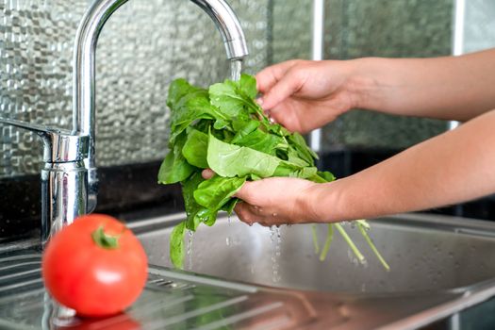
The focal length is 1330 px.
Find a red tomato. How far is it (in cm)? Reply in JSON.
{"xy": [94, 266], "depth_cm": 106.8}
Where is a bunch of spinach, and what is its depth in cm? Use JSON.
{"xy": [232, 156], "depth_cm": 125.3}
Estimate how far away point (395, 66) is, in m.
1.488
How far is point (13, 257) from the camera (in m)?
1.335
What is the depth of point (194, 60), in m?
1.671
